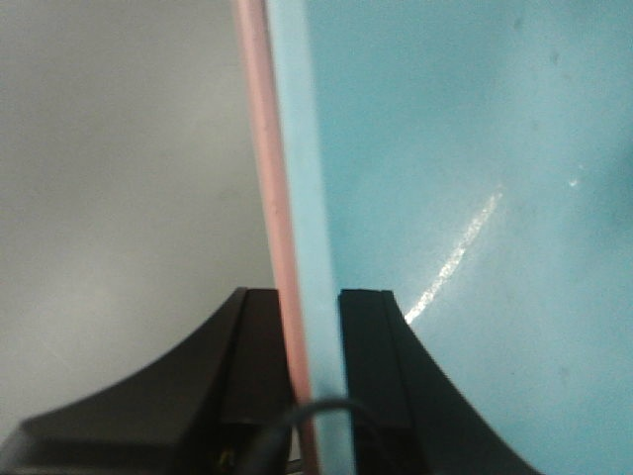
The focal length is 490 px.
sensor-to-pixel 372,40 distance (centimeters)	18.3
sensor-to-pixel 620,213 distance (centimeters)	20.8
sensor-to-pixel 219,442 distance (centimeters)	7.6
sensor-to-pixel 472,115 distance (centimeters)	19.3
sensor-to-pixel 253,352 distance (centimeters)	8.9
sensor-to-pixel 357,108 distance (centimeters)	18.7
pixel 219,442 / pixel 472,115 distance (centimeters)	16.0
